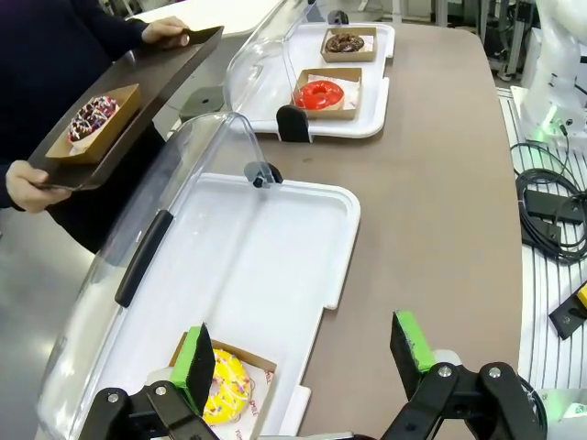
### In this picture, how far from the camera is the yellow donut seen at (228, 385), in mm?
Roughly 342 mm.

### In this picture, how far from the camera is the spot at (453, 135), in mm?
Roughly 530 mm.

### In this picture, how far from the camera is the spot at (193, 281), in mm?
Roughly 463 mm.

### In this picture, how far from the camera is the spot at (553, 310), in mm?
Roughly 460 mm.

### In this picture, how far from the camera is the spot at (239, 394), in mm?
Roughly 339 mm.

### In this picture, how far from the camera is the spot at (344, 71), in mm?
Roughly 644 mm.

